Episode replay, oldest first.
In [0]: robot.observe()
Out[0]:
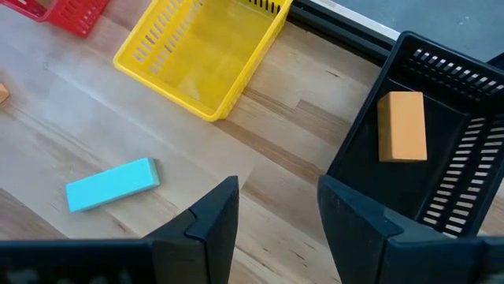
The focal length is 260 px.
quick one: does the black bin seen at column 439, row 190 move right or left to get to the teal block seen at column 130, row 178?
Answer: Left.
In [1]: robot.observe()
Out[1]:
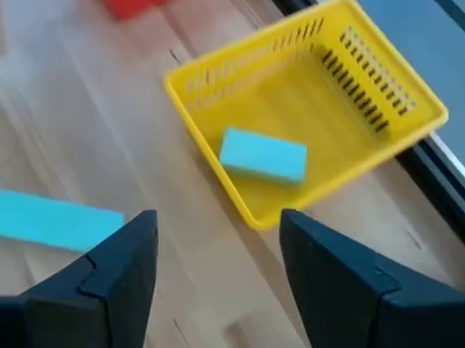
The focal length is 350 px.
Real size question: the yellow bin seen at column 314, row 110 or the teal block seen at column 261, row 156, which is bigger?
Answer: The yellow bin.
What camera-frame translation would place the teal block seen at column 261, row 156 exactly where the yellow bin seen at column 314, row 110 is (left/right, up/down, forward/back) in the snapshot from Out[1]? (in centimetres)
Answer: Right by 4.9cm; up by 3.8cm; forward by 3.4cm.
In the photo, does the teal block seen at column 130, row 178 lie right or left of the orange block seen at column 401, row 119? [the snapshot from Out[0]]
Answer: Left.
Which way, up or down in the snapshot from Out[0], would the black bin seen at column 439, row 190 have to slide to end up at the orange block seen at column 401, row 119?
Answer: Up.
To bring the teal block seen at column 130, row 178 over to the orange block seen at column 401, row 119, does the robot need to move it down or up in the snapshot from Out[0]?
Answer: Up.
